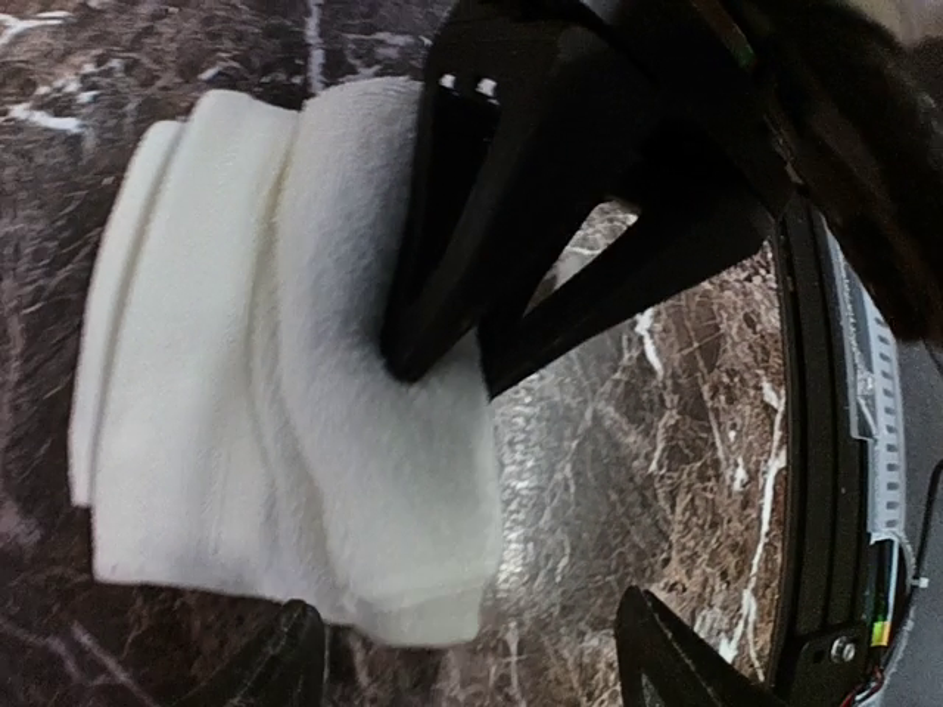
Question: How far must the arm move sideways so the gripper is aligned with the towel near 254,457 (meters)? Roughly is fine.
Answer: left by 0.06

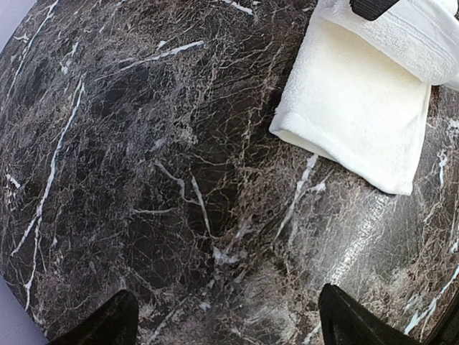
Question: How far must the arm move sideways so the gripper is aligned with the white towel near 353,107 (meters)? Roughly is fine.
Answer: right by 0.09

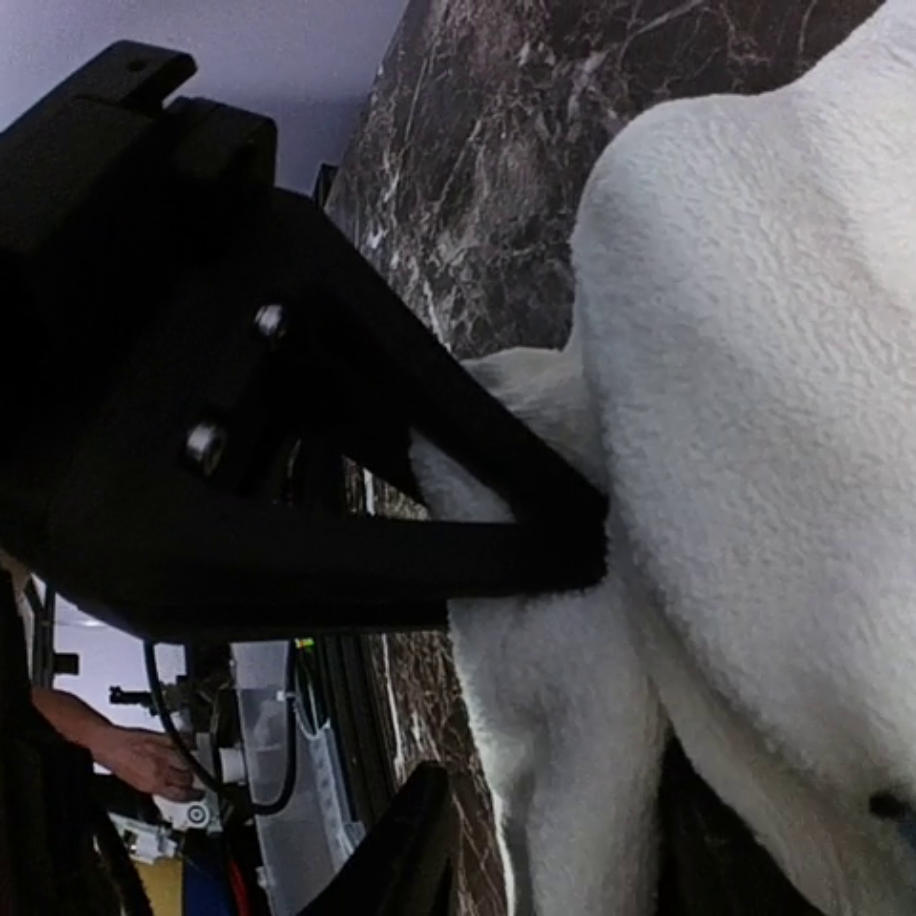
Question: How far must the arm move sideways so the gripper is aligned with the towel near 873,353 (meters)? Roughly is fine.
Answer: right by 0.04

